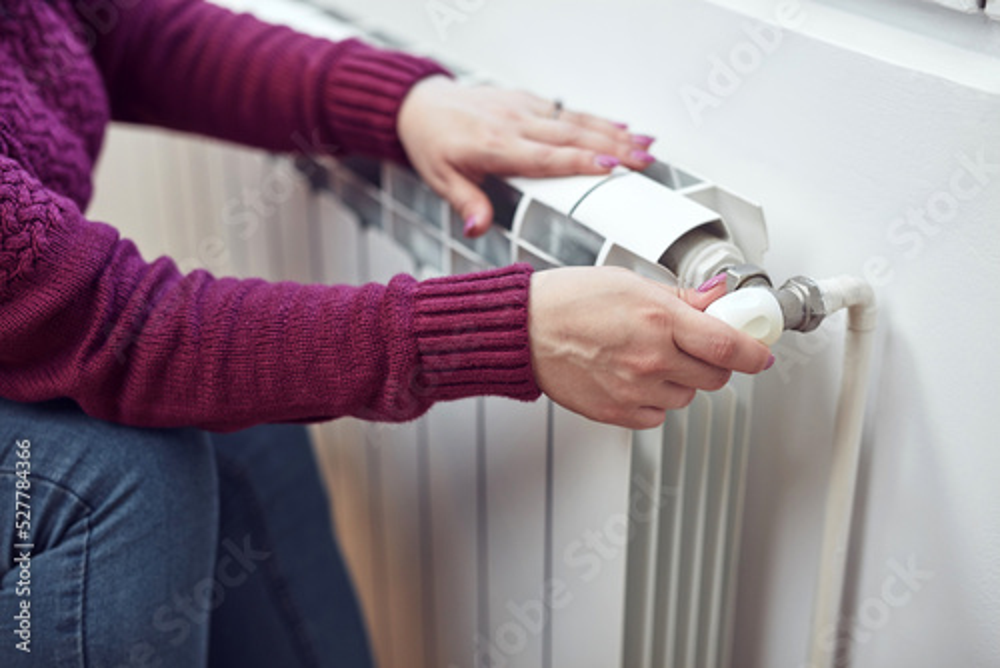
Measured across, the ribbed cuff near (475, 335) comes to 8 cm.
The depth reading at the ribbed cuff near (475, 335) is 117 cm.
